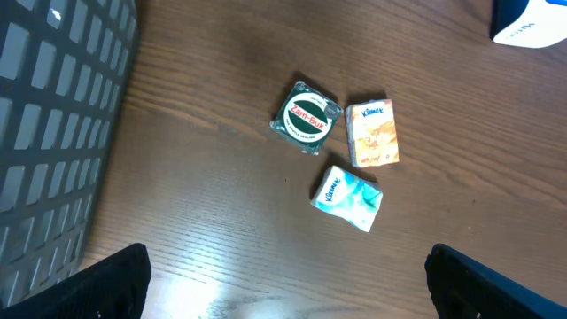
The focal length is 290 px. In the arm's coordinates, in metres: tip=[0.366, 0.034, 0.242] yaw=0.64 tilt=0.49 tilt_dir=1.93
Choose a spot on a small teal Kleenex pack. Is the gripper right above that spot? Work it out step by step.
Small teal Kleenex pack: pixel (347, 198)
Where the gripper would land: (252, 191)
Offset right in the image ≈ 0.104 m
Offset up in the image ≈ -0.004 m
Image right, in the arm's axes = (cos(yaw), sin(yaw)) = (cos(0.64), sin(0.64)) = (0.802, 0.597)
Image up, in the arm's axes = (-sin(yaw), cos(yaw)) = (-0.597, 0.802)
Move = offset right × image right + offset up × image up = 0.104 × (0.802, 0.597) + (-0.004) × (-0.597, 0.802) = (0.086, 0.059) m
New position = tip + move = (0.366, 0.034) + (0.086, 0.059) = (0.452, 0.093) m
Length of the move = √(0.086² + 0.059²) = 0.104 m
Lined up (within 0.02 m)? 0.104 ≥ 0.02, so no
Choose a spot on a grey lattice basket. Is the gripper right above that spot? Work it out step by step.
Grey lattice basket: pixel (67, 38)
Where the gripper would land: (252, 191)
Offset right in the image ≈ -0.122 m
Offset up in the image ≈ 0.108 m
Image right, in the arm's axes = (cos(yaw), sin(yaw)) = (cos(0.64), sin(0.64)) = (0.802, 0.597)
Image up, in the arm's axes = (-sin(yaw), cos(yaw)) = (-0.597, 0.802)
Move = offset right × image right + offset up × image up = -0.122 × (0.802, 0.597) + 0.108 × (-0.597, 0.802) = (-0.162, 0.014) m
New position = tip + move = (0.366, 0.034) + (-0.162, 0.014) = (0.204, 0.048) m
Length of the move = √((-0.162)² + 0.014²) = 0.163 m
Lined up (within 0.02 m)? 0.163 ≥ 0.02, so no
